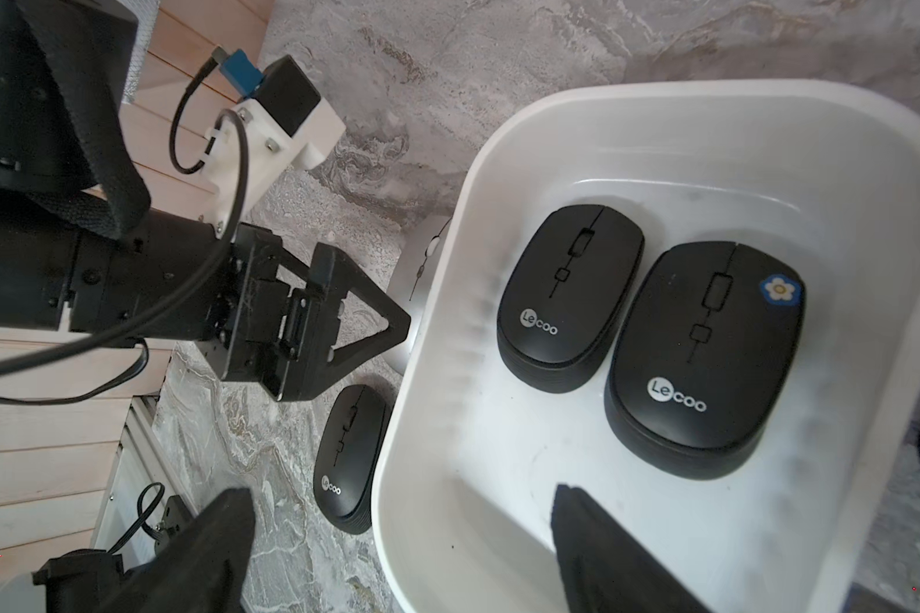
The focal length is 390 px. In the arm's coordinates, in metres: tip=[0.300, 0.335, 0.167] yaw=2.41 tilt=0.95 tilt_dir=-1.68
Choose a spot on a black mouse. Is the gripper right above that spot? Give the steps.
Black mouse: at (709, 337)
Where the gripper would land: (584, 448)
Offset right in the picture ≈ 0.061 m
Offset up in the picture ≈ 0.047 m
Picture right, in the arm's axes = (cos(yaw), sin(yaw)) = (cos(2.41), sin(2.41)) = (-0.744, 0.668)
Picture up, in the arm's axes = (-sin(yaw), cos(yaw)) = (-0.668, -0.744)
Move = offset right * picture right + offset up * picture up = 0.061 * (-0.744, 0.668) + 0.047 * (-0.668, -0.744) = (-0.077, 0.006) m
Target = tip + move = (0.300, 0.335) + (-0.077, 0.006) = (0.223, 0.341) m
Length of the move = sqrt((-0.077)^2 + 0.006^2) = 0.077 m
Lined up (within 0.02 m)? 0.077 >= 0.02, so no
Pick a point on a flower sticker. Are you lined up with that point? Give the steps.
Flower sticker: at (778, 286)
Where the gripper would land: (584, 448)
Offset right in the picture ≈ 0.086 m
Offset up in the picture ≈ 0.065 m
Picture right, in the arm's axes = (cos(yaw), sin(yaw)) = (cos(2.41), sin(2.41)) = (-0.744, 0.668)
Picture up, in the arm's axes = (-sin(yaw), cos(yaw)) = (-0.668, -0.744)
Move = offset right * picture right + offset up * picture up = 0.086 * (-0.744, 0.668) + 0.065 * (-0.668, -0.744) = (-0.107, 0.009) m
Target = tip + move = (0.300, 0.335) + (-0.107, 0.009) = (0.193, 0.344) m
Length of the move = sqrt((-0.107)^2 + 0.009^2) = 0.107 m
Lined up (within 0.02 m)? 0.107 >= 0.02, so no
